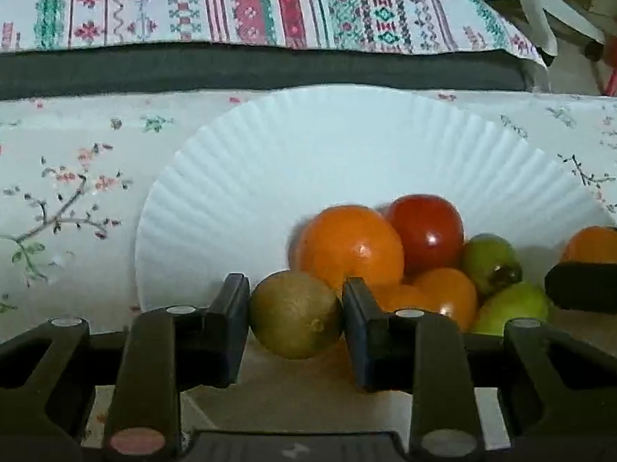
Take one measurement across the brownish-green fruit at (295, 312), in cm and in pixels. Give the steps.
Actual size: about 2.6 cm
Endpoints: (295, 271), (295, 359)
Size in the image = 359 - 271 = 88 px
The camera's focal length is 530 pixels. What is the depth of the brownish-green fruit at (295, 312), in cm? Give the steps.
Distance = focal length * actual size / size in the image = 530 * 2.6 / 88 = 15.7 cm
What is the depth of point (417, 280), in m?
0.196
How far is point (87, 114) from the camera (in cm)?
26.4
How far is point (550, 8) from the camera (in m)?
1.281
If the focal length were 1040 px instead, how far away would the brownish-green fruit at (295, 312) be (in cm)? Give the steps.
Distance = focal length * actual size / size in the image = 1040 * 2.6 / 88 = 30.7 cm
